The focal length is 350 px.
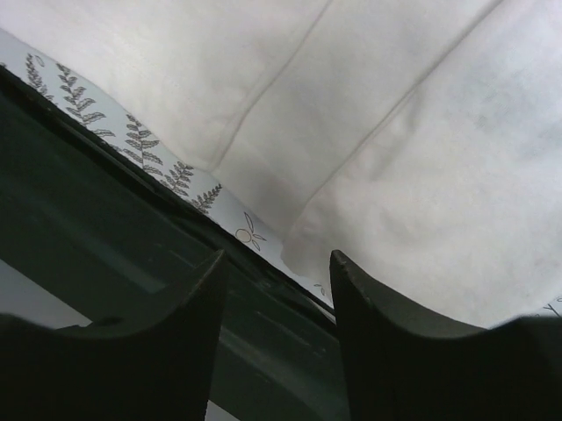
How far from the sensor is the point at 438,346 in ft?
0.145

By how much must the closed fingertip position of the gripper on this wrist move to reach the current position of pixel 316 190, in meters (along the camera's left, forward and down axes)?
(-0.018, 0.010, -0.030)

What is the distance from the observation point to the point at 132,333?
0.061 metres

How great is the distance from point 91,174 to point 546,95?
0.211 m

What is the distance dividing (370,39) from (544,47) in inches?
2.29

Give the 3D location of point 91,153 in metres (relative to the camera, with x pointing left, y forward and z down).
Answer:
(0.101, 0.182, -0.032)

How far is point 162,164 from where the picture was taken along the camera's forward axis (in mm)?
173

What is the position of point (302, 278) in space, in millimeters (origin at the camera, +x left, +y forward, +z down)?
(-11, 184, 34)

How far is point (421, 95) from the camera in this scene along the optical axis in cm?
13.1

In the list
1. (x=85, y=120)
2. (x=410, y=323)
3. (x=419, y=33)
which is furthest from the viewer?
(x=85, y=120)

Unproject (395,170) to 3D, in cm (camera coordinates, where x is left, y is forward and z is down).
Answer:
(-4.9, 14.6, -1.9)

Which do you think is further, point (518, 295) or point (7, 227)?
point (7, 227)

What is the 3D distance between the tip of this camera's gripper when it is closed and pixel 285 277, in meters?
0.043

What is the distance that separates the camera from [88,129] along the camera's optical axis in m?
0.174

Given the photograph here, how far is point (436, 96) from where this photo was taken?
0.427 ft

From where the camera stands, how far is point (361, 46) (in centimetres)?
12.9

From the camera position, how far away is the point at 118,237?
204 millimetres

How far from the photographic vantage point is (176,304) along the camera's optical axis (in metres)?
0.087

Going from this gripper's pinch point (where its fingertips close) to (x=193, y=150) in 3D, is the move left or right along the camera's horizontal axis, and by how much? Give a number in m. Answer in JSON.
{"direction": "left", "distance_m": 0.040}

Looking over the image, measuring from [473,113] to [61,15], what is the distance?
178 mm

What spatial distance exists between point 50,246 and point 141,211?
0.081m

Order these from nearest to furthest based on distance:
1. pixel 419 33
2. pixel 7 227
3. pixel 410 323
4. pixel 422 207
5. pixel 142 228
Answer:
pixel 410 323
pixel 419 33
pixel 422 207
pixel 142 228
pixel 7 227

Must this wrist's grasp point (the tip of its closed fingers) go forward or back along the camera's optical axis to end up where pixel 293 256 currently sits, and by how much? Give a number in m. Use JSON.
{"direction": "forward", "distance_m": 0.030}

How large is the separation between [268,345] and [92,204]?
0.439 feet

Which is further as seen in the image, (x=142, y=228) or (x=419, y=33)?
(x=142, y=228)

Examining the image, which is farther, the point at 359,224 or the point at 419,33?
the point at 359,224

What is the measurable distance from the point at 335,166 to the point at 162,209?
0.319 ft
